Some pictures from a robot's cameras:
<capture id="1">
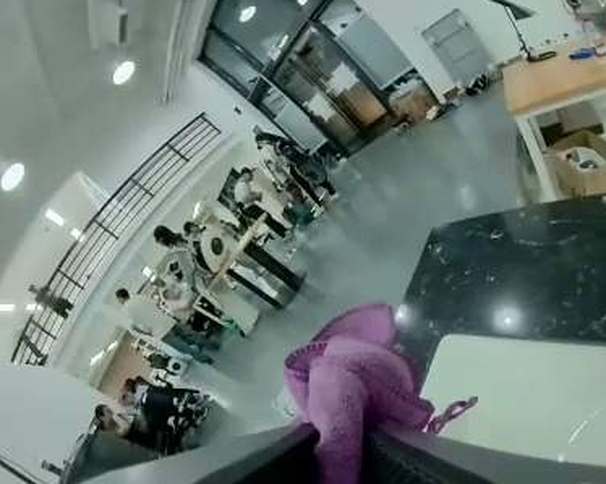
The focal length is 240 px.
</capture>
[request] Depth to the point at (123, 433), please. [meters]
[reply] 1.68
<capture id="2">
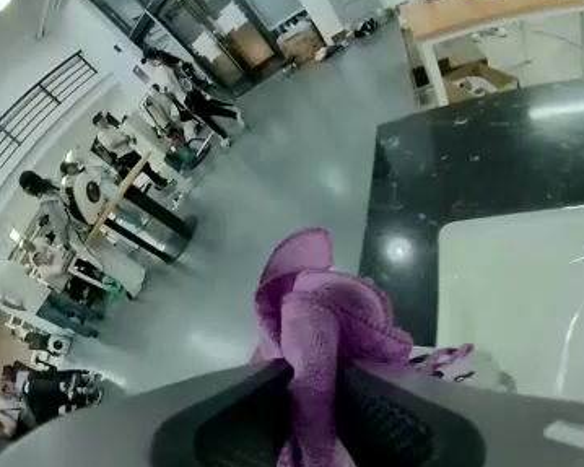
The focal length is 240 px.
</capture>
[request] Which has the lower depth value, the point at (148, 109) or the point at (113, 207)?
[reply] point at (113, 207)
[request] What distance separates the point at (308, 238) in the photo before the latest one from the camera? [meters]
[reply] 3.62
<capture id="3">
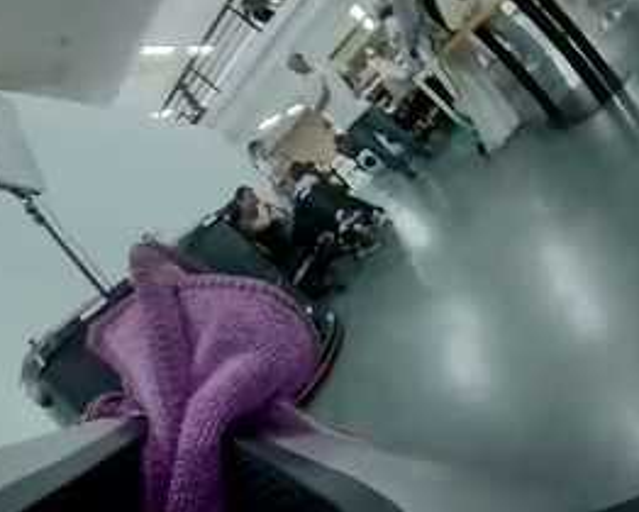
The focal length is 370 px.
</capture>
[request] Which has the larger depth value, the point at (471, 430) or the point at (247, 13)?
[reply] point at (247, 13)
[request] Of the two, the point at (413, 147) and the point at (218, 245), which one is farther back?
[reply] point at (413, 147)
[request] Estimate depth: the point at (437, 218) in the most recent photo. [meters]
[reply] 2.62
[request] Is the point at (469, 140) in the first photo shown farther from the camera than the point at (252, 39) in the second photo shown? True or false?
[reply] False
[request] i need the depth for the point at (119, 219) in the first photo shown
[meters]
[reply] 4.97
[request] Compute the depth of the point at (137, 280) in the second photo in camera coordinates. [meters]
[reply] 2.30
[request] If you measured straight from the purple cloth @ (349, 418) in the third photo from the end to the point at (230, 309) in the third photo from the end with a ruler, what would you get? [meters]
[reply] 2.81
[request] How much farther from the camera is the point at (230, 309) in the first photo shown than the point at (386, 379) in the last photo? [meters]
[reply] 1.08
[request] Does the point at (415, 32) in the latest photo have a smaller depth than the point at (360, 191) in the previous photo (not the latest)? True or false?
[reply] False
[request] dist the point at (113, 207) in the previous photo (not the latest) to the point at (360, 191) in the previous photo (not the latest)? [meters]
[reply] 1.89
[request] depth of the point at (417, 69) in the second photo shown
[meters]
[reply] 1.80
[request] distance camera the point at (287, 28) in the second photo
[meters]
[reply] 3.45
